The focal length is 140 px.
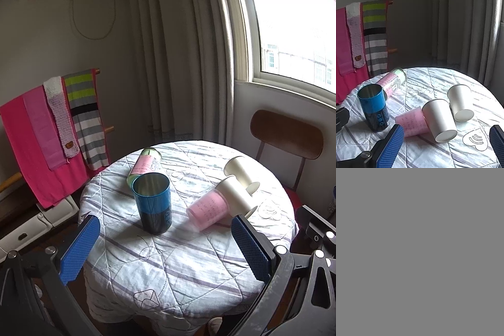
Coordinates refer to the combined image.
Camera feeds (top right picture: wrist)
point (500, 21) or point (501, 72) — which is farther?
point (501, 72)

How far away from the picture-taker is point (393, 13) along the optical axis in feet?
4.345

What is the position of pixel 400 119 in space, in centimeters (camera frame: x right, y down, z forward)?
(-4.5, 7.9, 30.0)

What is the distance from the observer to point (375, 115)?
31.0 cm

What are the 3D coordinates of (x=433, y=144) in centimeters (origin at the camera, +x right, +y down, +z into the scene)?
(2.7, 13.6, 29.0)

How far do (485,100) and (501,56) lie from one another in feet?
1.927

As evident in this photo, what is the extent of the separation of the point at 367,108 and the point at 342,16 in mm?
1009

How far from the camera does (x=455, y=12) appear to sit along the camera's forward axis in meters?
1.000

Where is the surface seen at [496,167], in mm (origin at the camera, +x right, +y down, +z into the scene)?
(156, 181, 223)

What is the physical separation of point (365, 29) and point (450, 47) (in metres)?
0.766

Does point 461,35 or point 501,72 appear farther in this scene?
point 461,35

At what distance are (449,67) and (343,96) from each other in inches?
41.00

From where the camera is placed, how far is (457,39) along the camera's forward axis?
109.5 centimetres

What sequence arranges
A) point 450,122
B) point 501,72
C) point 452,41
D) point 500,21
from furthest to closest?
1. point 452,41
2. point 501,72
3. point 500,21
4. point 450,122

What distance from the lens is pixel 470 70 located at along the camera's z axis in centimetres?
100.0

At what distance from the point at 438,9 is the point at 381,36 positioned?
0.579 m

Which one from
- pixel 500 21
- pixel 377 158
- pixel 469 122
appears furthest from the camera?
pixel 500 21

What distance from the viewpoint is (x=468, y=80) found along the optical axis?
52.5cm

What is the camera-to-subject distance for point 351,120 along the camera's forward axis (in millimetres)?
375

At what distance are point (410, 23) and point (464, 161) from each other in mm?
1483

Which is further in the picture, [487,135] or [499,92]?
[499,92]

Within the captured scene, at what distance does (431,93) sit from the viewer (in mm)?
465

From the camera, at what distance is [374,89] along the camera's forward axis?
338mm
